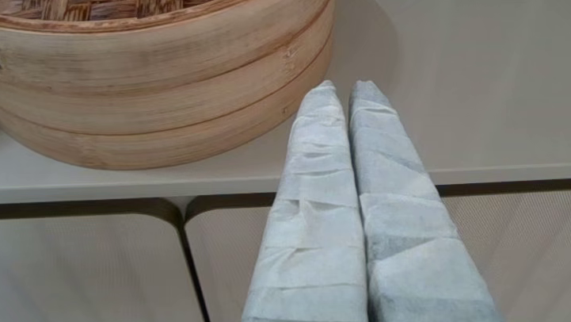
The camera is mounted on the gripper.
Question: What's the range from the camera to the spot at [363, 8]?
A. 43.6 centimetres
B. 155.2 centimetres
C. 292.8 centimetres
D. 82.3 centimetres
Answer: A.

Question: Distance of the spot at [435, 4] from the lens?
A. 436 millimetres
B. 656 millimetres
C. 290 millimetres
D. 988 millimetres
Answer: A.

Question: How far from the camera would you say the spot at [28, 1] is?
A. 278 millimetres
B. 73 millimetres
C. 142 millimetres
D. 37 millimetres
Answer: A.

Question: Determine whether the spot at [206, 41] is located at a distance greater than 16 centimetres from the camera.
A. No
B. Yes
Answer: B.

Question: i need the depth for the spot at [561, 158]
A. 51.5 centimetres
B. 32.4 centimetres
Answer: B.

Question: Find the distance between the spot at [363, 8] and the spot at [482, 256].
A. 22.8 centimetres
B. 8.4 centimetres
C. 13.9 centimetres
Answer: A.

